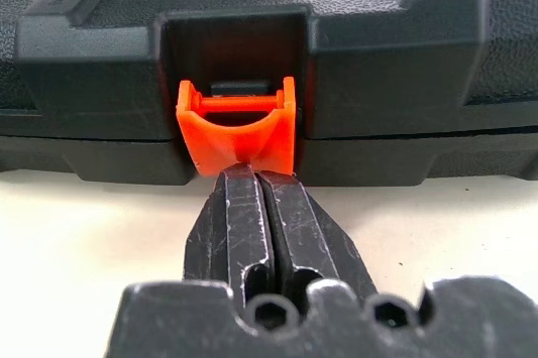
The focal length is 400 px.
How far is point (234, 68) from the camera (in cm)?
9.8
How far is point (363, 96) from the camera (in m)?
0.09
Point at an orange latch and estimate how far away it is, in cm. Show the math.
Location: (237, 130)
Edges: (180, 127), (295, 125)
Size in the image = √((295 − 180)² + (127 − 125)²) = 115 px
Actual size ≈ 2.7 cm
Depth = focal length × actual size ÷ size in the image = 400 × 2.7 ÷ 115 = 9.4 cm
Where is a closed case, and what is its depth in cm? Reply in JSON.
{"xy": [28, 39], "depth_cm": 9.6}
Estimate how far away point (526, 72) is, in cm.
8.8
